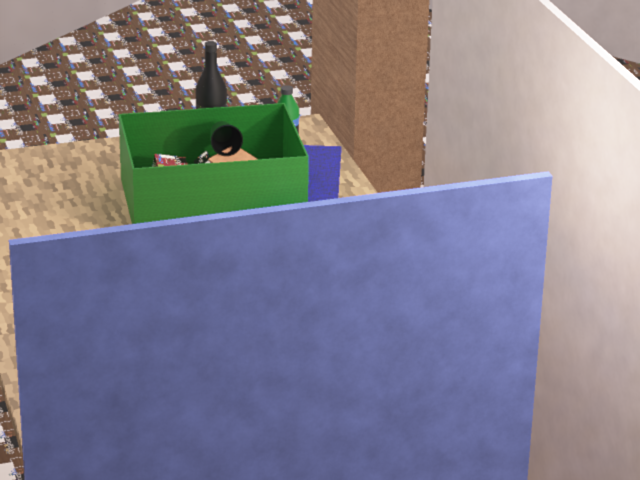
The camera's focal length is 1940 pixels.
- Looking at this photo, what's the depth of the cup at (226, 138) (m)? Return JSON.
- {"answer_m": 4.62}
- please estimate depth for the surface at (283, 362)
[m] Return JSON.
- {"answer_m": 3.63}
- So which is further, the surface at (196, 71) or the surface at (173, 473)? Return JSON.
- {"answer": "surface at (196, 71)"}
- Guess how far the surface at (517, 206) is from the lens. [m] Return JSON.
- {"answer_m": 3.62}
